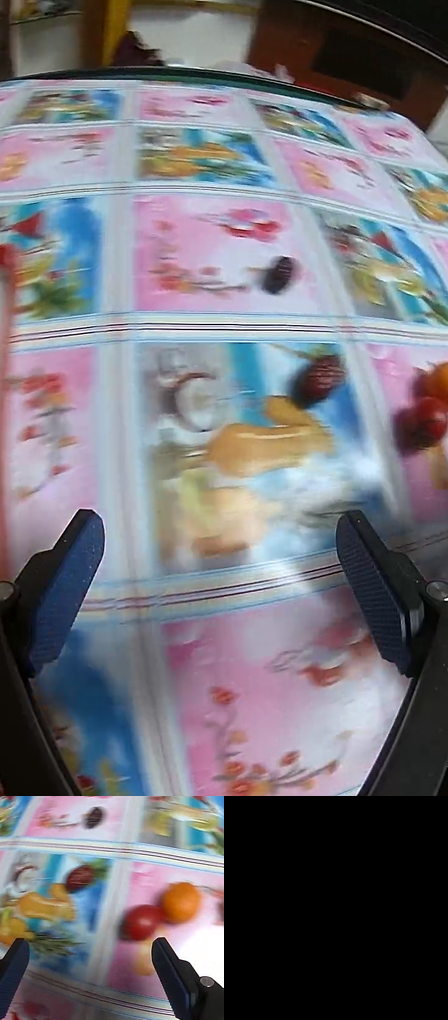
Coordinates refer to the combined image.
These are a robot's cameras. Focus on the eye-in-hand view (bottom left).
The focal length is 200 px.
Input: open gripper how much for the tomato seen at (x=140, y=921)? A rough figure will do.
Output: 3 centimetres
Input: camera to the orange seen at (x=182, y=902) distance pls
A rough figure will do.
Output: 14 centimetres
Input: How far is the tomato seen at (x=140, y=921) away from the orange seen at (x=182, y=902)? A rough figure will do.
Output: 4 centimetres
